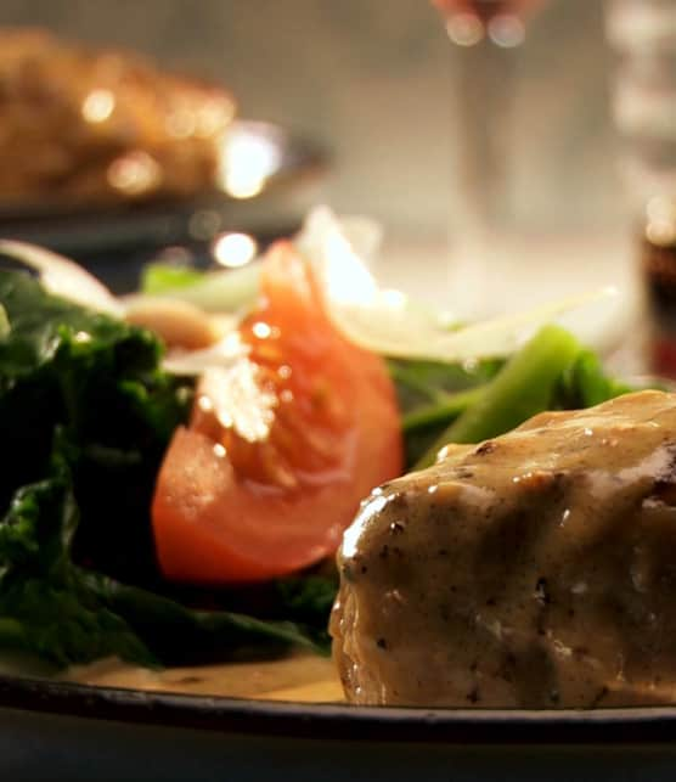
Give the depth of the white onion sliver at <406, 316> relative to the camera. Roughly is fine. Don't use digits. four hundred thirty-two millimetres
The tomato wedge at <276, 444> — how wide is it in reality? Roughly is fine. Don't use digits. thirty millimetres
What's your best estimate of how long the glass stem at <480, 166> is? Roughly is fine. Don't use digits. eighty-four millimetres
